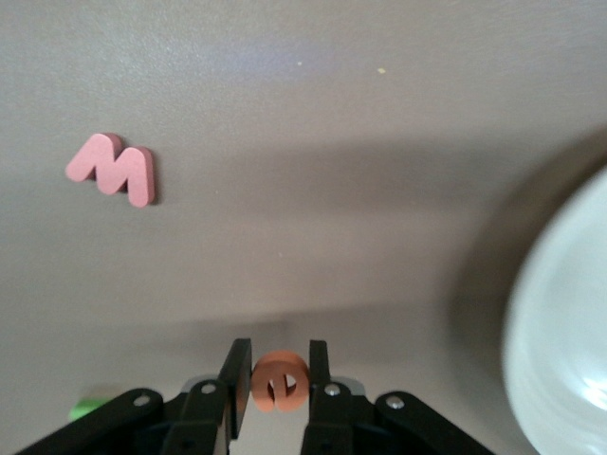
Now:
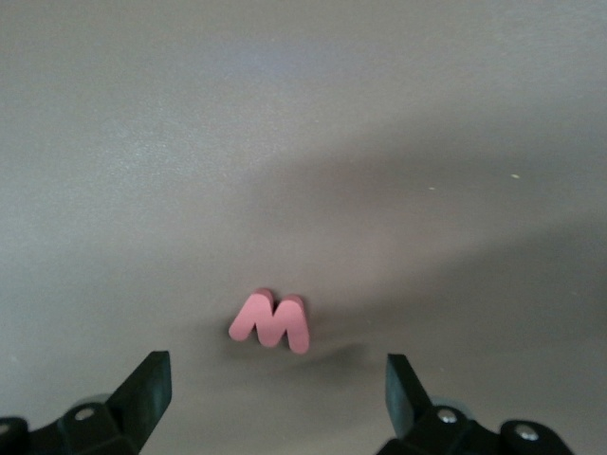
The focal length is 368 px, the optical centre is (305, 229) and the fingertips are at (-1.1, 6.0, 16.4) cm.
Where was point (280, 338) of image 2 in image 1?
[120, 187]
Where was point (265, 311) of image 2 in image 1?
[106, 155]
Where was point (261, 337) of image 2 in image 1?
[99, 182]
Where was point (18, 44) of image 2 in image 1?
out of view
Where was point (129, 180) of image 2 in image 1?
out of view
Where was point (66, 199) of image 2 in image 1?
out of view
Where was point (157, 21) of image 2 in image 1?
out of view
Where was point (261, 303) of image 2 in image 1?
[103, 146]
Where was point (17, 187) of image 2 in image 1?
out of view
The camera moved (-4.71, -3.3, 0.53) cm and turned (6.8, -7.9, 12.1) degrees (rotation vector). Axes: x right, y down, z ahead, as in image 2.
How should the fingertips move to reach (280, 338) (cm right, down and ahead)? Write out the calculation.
Same point in image 1: (120, 187)
Lens distortion: small
Corrected for the turn = (120, 187) rotated by (-6.8, 7.9, -12.1) degrees = (180, 264)
Disparity in x = 180 - 280 = -100 px
Pixels from centre = 180 - 305 = -125 px
Depth = (focal length * move right - pixels from centre * move ahead) / disparity = (368 * (-4.71) - (-125) * 0.53) / (-100) = (-1733.28 - (-66.25)) / (-100) = -1667.03 / (-100) = 16.7 cm
Right of the camera = (x - centre x) * depth / focal length = (280 - 305) * 16.7 / 368 = -1.1 cm
Down from the camera = (y - centre y) * depth / focal length = (338 - 229) * 16.7 / 368 = 4.9 cm
From the fingertips = (right, down, depth) - fingertips = (-1.1, 4.9, 16.7) - (-1.1, 6.0, 16.4) = (0.0, -1.1, 0.3) cm
Between the fingers? yes
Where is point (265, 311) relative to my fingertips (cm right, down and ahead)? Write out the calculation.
Same point in image 1: (106, 155)
Lens distortion: small
Corrected for the turn = (106, 155) rotated by (-6.8, 7.9, -12.1) degrees = (163, 237)
Disparity in x = 163 - 265 = -102 px
Pixels from centre = 163 - 305 = -142 px
Depth = (focal length * move right - pixels from centre * move ahead) / disparity = (368 * (-4.71) - (-142) * 0.53) / (-102) = (-1733.28 - (-75.26)) / (-102) = -1658.02 / (-102) = 16.3 cm
Right of the camera = (x - centre x) * depth / focal length = (265 - 305) * 16.3 / 368 = -1.8 cm
Down from the camera = (y - centre y) * depth / focal length = (311 - 229) * 16.3 / 368 = 3.6 cm
From the fingertips = (right, down, depth) - fingertips = (-1.8, 3.6, 16.3) - (-1.1, 6.0, 16.4) = (-0.7, -2.4, -0.1) cm
Between the fingers? no
